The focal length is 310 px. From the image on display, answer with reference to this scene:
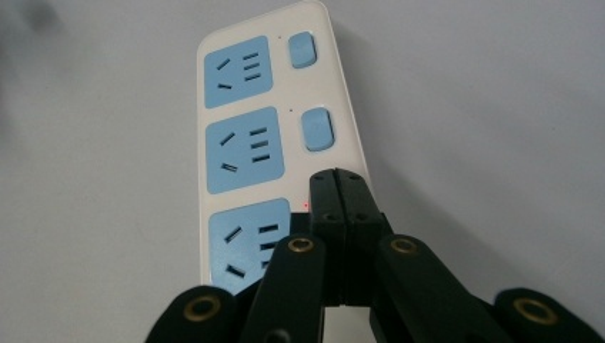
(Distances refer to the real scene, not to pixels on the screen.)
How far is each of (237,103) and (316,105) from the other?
3.7 cm

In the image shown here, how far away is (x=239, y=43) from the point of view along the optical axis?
15.3cm

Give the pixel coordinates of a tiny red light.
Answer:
(306,205)

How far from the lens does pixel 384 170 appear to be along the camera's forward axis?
0.142m

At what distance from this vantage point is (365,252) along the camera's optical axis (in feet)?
0.244

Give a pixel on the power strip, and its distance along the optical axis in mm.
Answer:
(244,136), 133 mm

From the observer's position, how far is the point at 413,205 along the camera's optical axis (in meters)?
0.133

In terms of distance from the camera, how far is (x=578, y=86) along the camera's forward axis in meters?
0.130

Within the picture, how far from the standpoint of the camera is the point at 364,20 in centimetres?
17.4

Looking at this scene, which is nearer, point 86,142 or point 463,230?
point 463,230

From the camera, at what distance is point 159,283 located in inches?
6.03

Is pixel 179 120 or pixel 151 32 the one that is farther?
pixel 151 32

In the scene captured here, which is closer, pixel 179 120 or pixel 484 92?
pixel 484 92

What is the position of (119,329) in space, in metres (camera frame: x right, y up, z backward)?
(-0.090, -0.077, -0.151)

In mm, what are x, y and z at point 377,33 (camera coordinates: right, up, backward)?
(41, 75, -169)

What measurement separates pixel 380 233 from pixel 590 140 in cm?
11.0

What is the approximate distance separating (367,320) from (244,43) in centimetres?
13.2

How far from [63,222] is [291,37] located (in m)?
0.171

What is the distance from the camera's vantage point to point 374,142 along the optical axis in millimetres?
148
